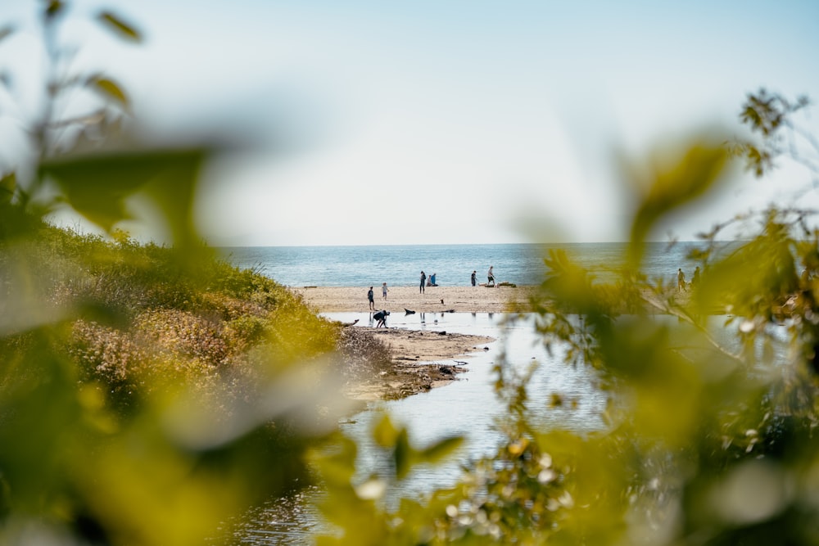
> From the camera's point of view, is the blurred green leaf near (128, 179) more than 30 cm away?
Yes
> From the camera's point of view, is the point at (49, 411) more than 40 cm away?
Yes
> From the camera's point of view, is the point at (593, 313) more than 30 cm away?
Yes
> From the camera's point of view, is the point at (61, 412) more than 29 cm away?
Yes
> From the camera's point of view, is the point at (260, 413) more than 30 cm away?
Yes
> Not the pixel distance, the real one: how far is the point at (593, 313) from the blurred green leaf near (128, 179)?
0.221 m
